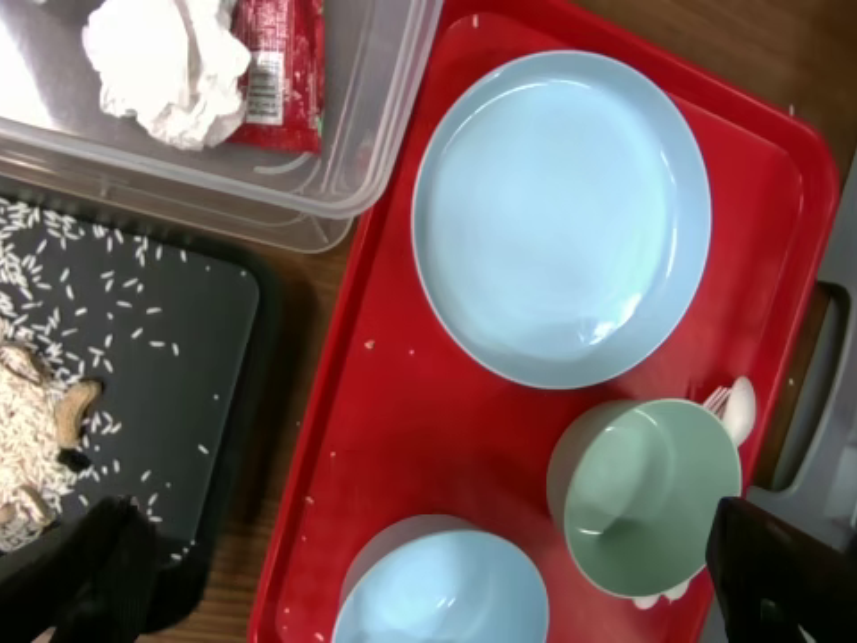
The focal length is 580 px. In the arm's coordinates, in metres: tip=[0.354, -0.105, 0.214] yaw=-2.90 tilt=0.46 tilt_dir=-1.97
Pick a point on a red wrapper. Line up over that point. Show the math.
Red wrapper: at (279, 25)
Where the gripper would land: (311, 346)
Offset right in the image ~ -0.017 m
Offset up in the image ~ 0.154 m
Image right, in the arm's axes = (cos(yaw), sin(yaw)) = (cos(-2.90), sin(-2.90)) = (-0.971, -0.239)
Image up, in the arm's axes = (-sin(yaw), cos(yaw)) = (0.239, -0.971)
Move = offset right * image right + offset up * image up = -0.017 * (-0.971, -0.239) + 0.154 * (0.239, -0.971) = (0.053, -0.145) m
New position = tip + move = (0.354, -0.105) + (0.053, -0.145) = (0.407, -0.250) m
Length of the move = sqrt(0.053**2 + (-0.145)**2) = 0.154 m
Lined up to begin with (within 0.02 m)? 0.154 >= 0.02, so no
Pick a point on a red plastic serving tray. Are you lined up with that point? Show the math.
Red plastic serving tray: at (429, 436)
Where the gripper would land: (311, 346)
Offset right in the image ~ 0.066 m
Offset up in the image ~ -0.054 m
Image right, in the arm's axes = (cos(yaw), sin(yaw)) = (cos(-2.90), sin(-2.90)) = (-0.971, -0.239)
Image up, in the arm's axes = (-sin(yaw), cos(yaw)) = (0.239, -0.971)
Move = offset right * image right + offset up * image up = 0.066 * (-0.971, -0.239) + (-0.054) * (0.239, -0.971) = (-0.077, 0.037) m
New position = tip + move = (0.354, -0.105) + (-0.077, 0.037) = (0.277, -0.068) m
Length of the move = sqrt((-0.077)**2 + 0.037**2) = 0.085 m
Lined up (within 0.02 m)? 0.085 >= 0.02, so no
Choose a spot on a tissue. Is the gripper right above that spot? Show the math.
Tissue: at (168, 56)
Where the gripper would land: (311, 346)
Offset right in the image ~ -0.064 m
Offset up in the image ~ 0.134 m
Image right, in the arm's axes = (cos(yaw), sin(yaw)) = (cos(-2.90), sin(-2.90)) = (-0.971, -0.239)
Image up, in the arm's axes = (-sin(yaw), cos(yaw)) = (0.239, -0.971)
Move = offset right * image right + offset up * image up = -0.064 * (-0.971, -0.239) + 0.134 * (0.239, -0.971) = (0.094, -0.115) m
New position = tip + move = (0.354, -0.105) + (0.094, -0.115) = (0.448, -0.220) m
Length of the move = sqrt(0.094**2 + (-0.115)**2) = 0.149 m
Lined up (within 0.02 m)? 0.149 >= 0.02, so no
